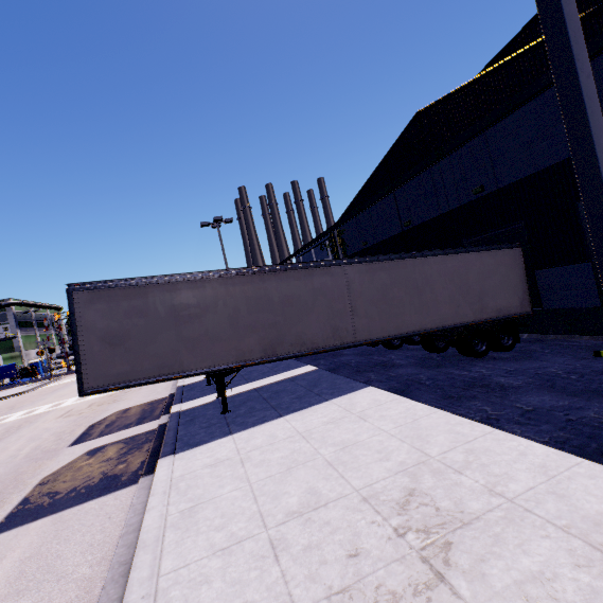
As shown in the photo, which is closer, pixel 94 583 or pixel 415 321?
pixel 94 583

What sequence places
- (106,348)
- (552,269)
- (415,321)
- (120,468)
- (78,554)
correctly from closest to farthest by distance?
1. (78,554)
2. (120,468)
3. (106,348)
4. (415,321)
5. (552,269)

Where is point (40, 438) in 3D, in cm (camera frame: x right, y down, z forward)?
(-992, 520, 1281)

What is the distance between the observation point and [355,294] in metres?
10.9

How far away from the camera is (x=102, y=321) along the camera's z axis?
8.64 m

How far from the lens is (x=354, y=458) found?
5.42 metres

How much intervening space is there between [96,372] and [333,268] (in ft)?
23.4

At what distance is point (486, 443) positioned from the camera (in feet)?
16.4

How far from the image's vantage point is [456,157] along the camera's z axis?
601 inches

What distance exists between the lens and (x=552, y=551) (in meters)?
3.02

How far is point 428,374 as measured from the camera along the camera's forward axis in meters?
11.3

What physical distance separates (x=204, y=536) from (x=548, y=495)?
4.03 meters

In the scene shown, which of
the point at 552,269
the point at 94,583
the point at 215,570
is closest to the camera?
the point at 215,570

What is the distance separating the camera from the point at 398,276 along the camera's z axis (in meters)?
11.4

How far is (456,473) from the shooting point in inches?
175

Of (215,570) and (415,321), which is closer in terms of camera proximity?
(215,570)

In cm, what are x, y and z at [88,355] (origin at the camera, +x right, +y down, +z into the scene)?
(-538, 136, 849)

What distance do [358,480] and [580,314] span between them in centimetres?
1158

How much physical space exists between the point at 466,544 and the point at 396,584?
31.8 inches

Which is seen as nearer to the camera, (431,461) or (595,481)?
(595,481)

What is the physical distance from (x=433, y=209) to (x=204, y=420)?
14.6 metres

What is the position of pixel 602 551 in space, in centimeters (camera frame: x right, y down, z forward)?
(254, 212, 292)

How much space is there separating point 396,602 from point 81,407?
19.5 m
